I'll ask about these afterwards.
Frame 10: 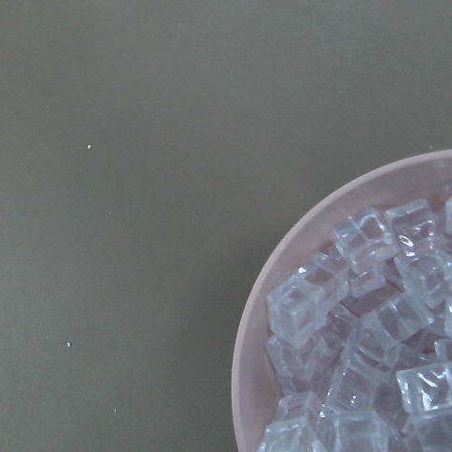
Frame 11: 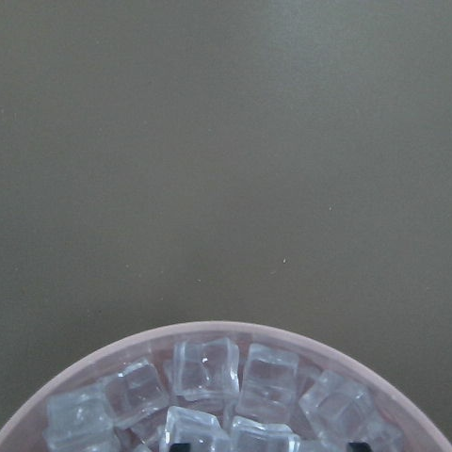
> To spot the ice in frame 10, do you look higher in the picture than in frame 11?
yes
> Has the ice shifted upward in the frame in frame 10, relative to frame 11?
yes
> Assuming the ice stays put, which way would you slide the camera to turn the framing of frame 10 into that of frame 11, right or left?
right
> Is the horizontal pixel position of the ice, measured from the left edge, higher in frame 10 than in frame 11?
yes
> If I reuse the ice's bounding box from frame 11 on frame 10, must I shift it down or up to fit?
up
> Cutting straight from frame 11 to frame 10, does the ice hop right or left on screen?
right
